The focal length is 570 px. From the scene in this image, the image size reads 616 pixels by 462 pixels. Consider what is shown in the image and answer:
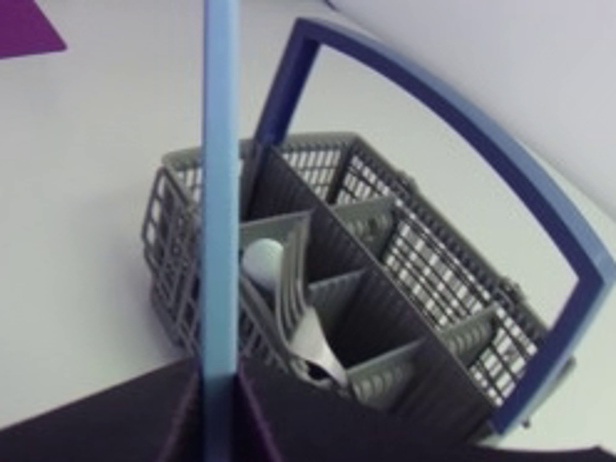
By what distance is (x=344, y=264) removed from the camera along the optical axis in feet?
1.035

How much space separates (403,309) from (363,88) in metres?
0.532

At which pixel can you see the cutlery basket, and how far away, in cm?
[180,274], 32.0 cm

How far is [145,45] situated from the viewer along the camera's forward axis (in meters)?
0.693

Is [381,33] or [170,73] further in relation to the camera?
[381,33]

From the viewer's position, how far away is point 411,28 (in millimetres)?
906

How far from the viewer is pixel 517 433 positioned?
384mm

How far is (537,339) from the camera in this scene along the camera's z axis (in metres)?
0.295

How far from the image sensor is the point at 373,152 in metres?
0.386

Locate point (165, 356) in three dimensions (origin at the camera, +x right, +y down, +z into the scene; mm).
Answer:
(-91, 82, 352)

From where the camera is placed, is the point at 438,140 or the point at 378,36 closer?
the point at 438,140

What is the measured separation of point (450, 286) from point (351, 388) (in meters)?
0.125

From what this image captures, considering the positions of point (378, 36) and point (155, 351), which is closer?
point (155, 351)

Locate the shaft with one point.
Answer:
[219,50]

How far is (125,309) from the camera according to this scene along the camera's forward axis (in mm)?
372

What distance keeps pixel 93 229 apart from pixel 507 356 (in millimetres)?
313

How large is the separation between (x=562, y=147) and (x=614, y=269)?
63.0 centimetres

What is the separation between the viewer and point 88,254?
39.8cm

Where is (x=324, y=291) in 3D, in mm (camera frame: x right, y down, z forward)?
(8, 31, 288)
